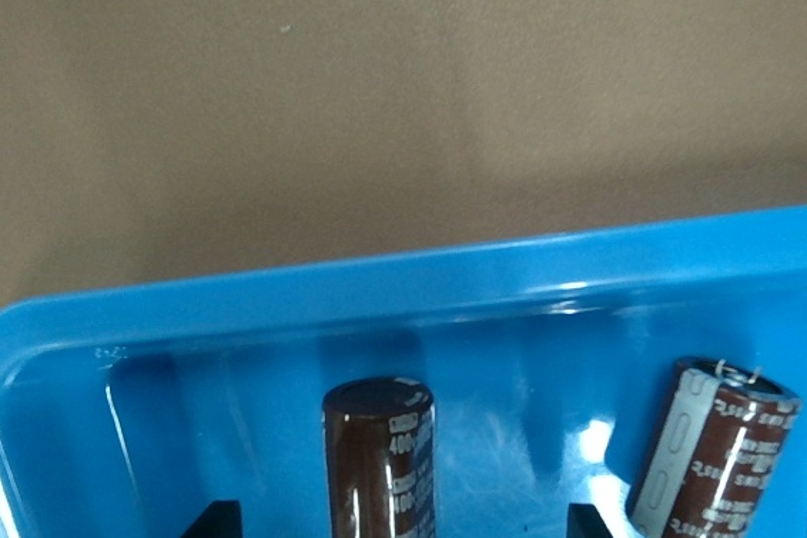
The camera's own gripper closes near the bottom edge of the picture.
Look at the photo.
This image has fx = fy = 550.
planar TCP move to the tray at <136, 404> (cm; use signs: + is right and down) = [-8.4, -3.7]
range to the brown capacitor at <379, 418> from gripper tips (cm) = 5.1
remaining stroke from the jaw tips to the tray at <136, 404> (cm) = 0.9
